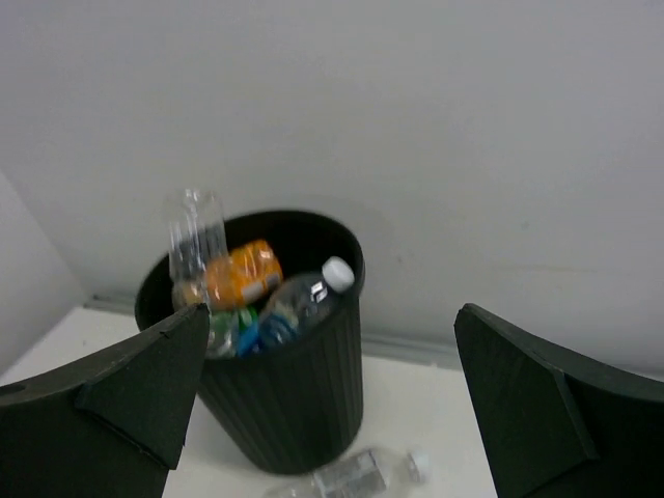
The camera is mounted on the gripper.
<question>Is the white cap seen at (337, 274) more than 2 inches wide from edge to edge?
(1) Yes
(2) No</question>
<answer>2</answer>
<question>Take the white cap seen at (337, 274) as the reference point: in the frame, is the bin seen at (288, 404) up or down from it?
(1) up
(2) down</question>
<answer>2</answer>
